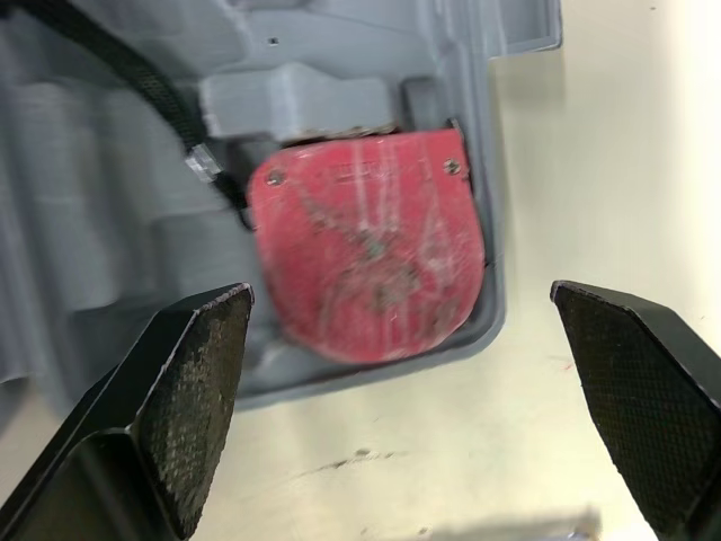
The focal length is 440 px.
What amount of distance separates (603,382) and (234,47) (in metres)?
0.115

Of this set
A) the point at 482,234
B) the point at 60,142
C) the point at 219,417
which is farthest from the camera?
the point at 482,234

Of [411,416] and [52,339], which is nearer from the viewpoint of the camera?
[52,339]

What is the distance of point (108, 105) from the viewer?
0.105 metres

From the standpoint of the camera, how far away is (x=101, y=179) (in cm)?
10.6

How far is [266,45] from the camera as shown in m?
0.113

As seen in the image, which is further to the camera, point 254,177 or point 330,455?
point 330,455

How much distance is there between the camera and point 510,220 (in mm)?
138

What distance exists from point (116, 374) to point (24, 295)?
2.35 inches

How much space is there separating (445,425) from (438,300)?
0.048m

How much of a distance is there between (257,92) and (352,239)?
0.146 ft

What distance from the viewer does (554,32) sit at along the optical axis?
0.115 meters

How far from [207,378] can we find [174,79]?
0.255 feet

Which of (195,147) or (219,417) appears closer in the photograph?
(219,417)

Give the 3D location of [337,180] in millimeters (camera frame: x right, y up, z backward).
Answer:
(-6, 23, -115)

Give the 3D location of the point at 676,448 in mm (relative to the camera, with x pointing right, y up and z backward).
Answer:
(47, -26, -63)

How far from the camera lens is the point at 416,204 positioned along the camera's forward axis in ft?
0.395

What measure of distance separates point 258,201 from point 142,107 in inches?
1.43

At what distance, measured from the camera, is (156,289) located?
0.380ft

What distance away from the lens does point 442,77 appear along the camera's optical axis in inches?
4.76

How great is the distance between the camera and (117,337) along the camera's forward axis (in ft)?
0.366

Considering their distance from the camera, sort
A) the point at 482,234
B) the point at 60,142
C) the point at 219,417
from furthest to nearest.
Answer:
1. the point at 482,234
2. the point at 60,142
3. the point at 219,417

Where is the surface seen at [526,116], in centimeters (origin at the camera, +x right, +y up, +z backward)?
(5.2, 4.7, -13.4)
